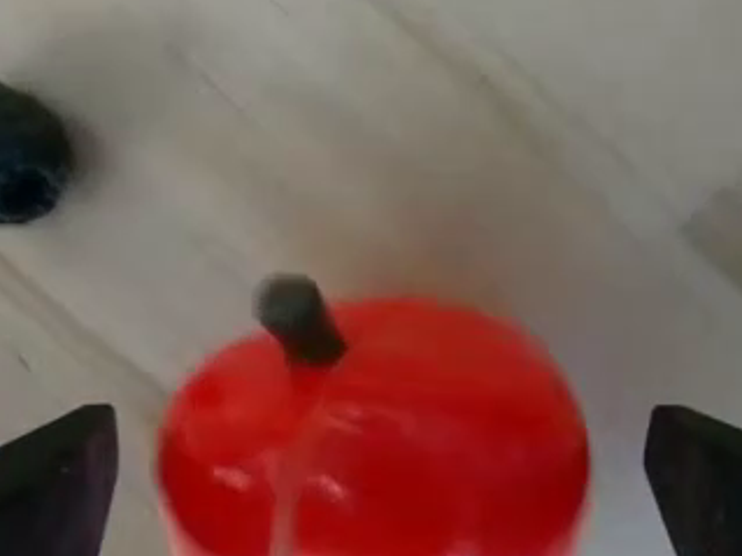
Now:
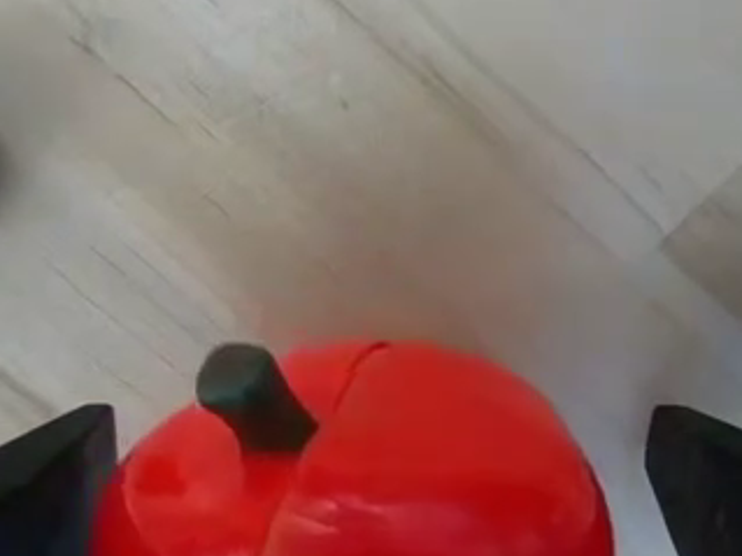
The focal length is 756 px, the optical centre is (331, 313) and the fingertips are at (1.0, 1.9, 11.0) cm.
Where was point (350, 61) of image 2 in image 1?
[404, 67]
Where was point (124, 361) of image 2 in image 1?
[197, 325]
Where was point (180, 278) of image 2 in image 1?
[249, 250]
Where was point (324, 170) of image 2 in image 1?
[380, 159]
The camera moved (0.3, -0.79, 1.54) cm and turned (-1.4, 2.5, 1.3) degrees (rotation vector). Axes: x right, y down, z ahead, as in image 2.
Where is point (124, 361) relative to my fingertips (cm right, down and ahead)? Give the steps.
In image 1: (197, 325)
Lens distortion: small
With the camera's turn undone = (197, 325) rotated by (1.4, -2.5, -1.3) degrees = (163, 310)
Disparity in y = 310 - 361 = -51 px
Pixels from centre = 310 - 313 = -3 px
Depth = (focal length * move down - pixels from centre * move ahead) / disparity = (756 * (-0.79) - (-3) * 1.54) / (-51) = (-597.24 - (-4.62)) / (-51) = -592.62 / (-51) = 11.6 cm
Right of the camera = (x - centre x) * depth / focal length = (124 - 331) * 11.6 / 756 = -3.2 cm
Down from the camera = (y - centre y) * depth / focal length = (361 - 313) * 11.6 / 756 = 0.7 cm
Offset = (right, down, depth) - fingertips = (-3.2, 0.7, 11.6) - (1.0, 1.9, 11.0) = (-4.2, -1.2, 0.6) cm
Is that point where the fingertips would close? maybe
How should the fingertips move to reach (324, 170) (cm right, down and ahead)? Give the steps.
In image 1: (380, 159)
Lens distortion: small
With the camera's turn undone = (380, 159) rotated by (1.4, -2.5, -1.3) degrees = (343, 139)
Disparity in y = 139 - 170 = -31 px
Pixels from centre = 139 - 313 = -174 px
Depth = (focal length * move down - pixels from centre * move ahead) / disparity = (756 * (-0.79) - (-174) * 1.54) / (-31) = (-597.24 - (-267.96)) / (-31) = -329.28 / (-31) = 10.6 cm
Right of the camera = (x - centre x) * depth / focal length = (324 - 331) * 10.6 / 756 = -0.1 cm
Down from the camera = (y - centre y) * depth / focal length = (170 - 313) * 10.6 / 756 = -2.0 cm
Offset = (right, down, depth) - fingertips = (-0.1, -2.0, 10.6) - (1.0, 1.9, 11.0) = (-1.1, -3.9, -0.4) cm
Is that point where the fingertips would close? no
